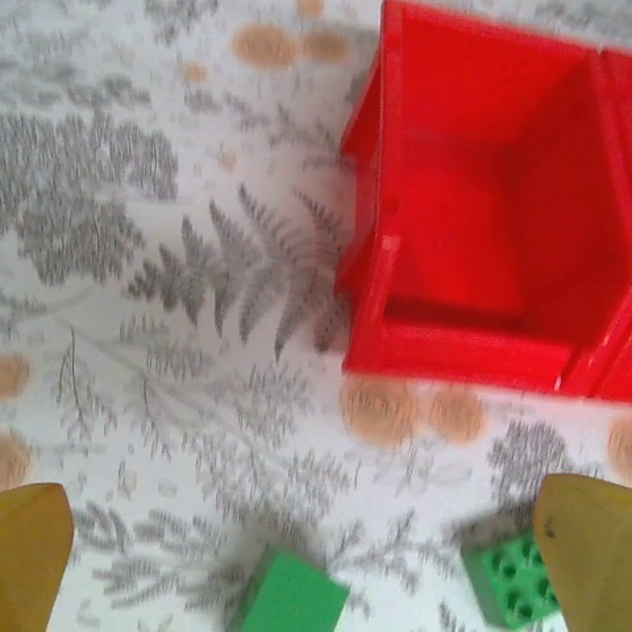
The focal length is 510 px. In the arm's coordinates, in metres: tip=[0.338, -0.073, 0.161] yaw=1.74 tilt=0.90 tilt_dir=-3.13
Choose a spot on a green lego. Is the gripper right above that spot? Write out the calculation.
Green lego: at (290, 598)
Where the gripper would land: (235, 531)
Offset right in the image: about 0.018 m
Offset up in the image: about -0.023 m
Image right, in the arm's axes = (cos(yaw), sin(yaw)) = (cos(1.74), sin(1.74)) = (-0.168, 0.986)
Image up, in the arm's axes = (-sin(yaw), cos(yaw)) = (-0.986, -0.168)
Move = offset right * image right + offset up * image up = 0.018 * (-0.168, 0.986) + (-0.023) * (-0.986, -0.168) = (0.020, 0.022) m
New position = tip + move = (0.338, -0.073) + (0.020, 0.022) = (0.358, -0.051) m
Length of the move = sqrt(0.020^2 + 0.022^2) = 0.030 m
Lined up (within 0.02 m)? 0.030 >= 0.02, so no
